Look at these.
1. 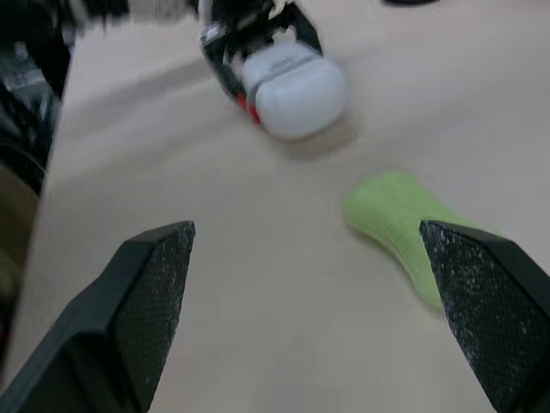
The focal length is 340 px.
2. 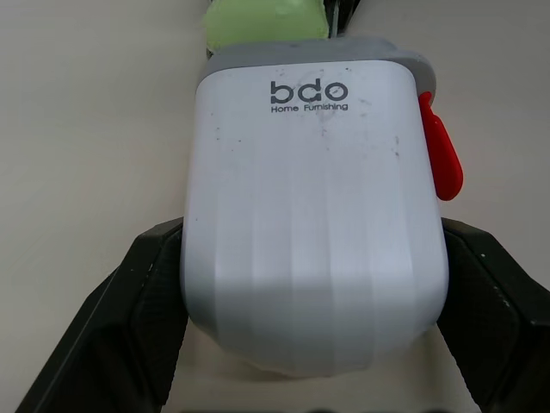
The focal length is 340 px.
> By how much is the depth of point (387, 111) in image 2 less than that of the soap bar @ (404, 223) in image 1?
8.7 cm.
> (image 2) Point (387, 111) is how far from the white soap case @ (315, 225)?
3.4 cm.
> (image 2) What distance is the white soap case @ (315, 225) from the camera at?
7.0 cm.
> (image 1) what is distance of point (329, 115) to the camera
23.0 cm.
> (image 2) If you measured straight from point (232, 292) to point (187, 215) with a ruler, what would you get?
2.2 cm.
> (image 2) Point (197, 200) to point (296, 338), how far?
3.6 cm.
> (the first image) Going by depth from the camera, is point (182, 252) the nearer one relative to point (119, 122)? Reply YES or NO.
YES.
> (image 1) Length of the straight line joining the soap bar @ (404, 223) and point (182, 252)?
11.7 cm.
